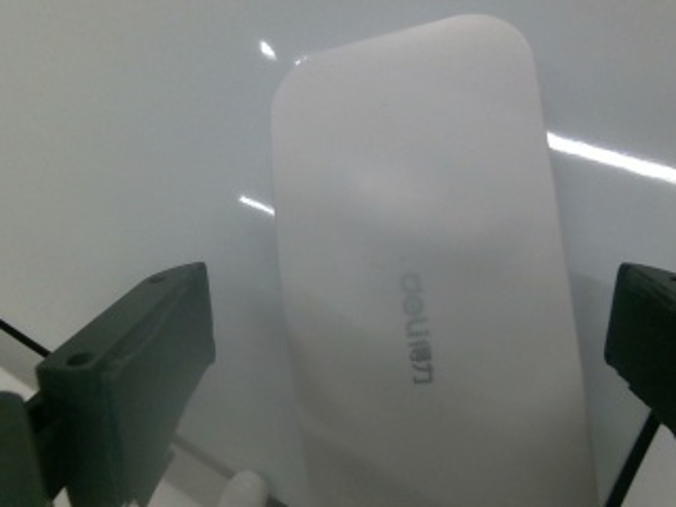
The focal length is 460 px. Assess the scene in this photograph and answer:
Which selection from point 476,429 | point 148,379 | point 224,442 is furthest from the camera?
point 224,442

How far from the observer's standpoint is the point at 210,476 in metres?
0.163

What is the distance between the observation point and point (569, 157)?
10.9 cm

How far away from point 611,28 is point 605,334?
0.242 ft

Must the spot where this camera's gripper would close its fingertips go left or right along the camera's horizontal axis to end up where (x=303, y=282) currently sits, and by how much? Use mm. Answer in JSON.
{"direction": "left", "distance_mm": 25}

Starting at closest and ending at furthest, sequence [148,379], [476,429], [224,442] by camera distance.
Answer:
[148,379] < [476,429] < [224,442]

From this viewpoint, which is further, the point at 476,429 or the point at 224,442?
the point at 224,442

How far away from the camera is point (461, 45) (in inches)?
4.36

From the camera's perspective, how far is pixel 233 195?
5.50 inches

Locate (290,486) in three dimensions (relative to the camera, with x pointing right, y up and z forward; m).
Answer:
(-0.013, -0.066, 0.130)

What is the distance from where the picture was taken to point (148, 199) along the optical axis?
15.0 cm

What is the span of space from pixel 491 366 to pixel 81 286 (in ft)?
0.439

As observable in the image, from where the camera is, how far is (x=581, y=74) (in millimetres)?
109

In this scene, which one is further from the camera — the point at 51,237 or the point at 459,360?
the point at 51,237

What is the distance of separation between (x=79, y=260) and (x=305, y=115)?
0.313ft

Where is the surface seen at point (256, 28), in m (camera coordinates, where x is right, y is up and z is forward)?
(-0.024, 0.068, 0.141)

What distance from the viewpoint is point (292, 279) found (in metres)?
0.118

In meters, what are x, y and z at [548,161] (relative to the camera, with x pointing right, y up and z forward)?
(0.049, 0.021, 0.104)

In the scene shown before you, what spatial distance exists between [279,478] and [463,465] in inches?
2.18

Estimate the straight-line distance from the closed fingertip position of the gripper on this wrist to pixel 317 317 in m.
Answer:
0.023

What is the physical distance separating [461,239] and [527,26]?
0.192 ft

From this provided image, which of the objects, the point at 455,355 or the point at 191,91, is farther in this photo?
the point at 191,91

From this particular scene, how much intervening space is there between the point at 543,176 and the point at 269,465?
0.354 feet

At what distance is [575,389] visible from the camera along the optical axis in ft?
0.314

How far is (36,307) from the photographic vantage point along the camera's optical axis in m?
0.165

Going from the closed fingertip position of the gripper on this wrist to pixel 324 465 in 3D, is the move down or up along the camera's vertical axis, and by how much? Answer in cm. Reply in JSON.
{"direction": "down", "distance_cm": 4.5}

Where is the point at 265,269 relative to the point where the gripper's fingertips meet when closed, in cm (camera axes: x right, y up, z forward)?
(-3.7, 0.4, 2.3)
